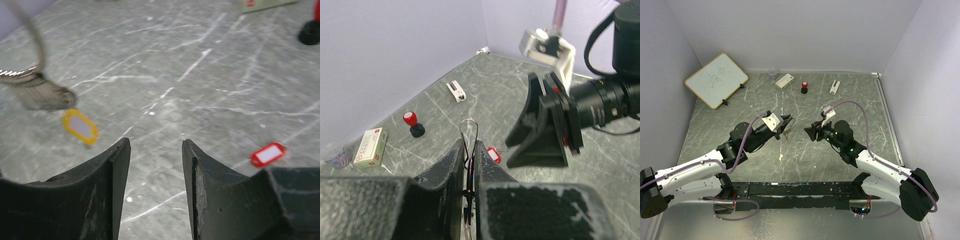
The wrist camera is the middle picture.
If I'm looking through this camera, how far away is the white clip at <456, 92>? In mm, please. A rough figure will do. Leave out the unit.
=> 653
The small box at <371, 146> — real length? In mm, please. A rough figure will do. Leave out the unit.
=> 118
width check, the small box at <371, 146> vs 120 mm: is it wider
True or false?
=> False.
